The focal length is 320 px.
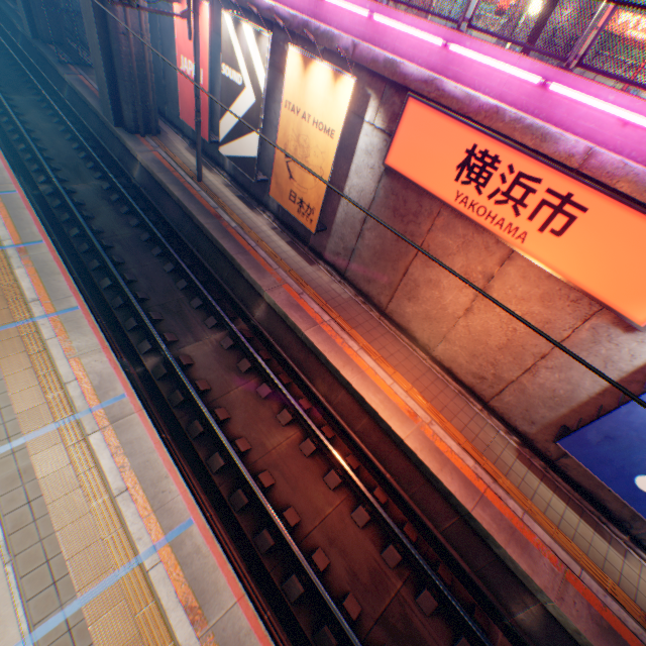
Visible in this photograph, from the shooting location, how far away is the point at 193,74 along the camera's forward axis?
1275 cm

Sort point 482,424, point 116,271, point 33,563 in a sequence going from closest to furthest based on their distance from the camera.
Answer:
1. point 33,563
2. point 482,424
3. point 116,271

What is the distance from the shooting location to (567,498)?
26.3ft

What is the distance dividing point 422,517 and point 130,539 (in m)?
6.20

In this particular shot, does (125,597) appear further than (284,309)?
No

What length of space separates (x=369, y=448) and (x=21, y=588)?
22.9 ft

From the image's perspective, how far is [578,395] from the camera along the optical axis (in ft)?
23.9

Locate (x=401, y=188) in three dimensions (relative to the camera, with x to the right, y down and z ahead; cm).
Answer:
(210, -362, 867)

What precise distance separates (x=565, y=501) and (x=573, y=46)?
32.1 ft

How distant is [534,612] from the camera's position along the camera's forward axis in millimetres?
6758

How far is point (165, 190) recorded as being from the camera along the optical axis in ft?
45.0

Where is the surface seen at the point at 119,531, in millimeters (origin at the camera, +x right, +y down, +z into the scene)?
(-3436, 3521, 5457)

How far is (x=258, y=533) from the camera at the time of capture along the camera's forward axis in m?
6.98

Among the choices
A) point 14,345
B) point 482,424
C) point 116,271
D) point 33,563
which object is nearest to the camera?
point 33,563

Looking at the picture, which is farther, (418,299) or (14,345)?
(418,299)

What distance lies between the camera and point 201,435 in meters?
8.05

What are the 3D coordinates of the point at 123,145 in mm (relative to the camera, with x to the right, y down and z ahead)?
(-9566, -8501, 15500)

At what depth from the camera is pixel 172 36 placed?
46.3 ft

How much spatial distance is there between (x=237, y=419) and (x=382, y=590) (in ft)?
16.4

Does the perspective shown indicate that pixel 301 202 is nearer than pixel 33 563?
No

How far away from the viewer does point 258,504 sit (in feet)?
23.7

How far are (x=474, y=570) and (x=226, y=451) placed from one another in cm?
634

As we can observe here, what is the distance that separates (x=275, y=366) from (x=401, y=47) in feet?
29.3
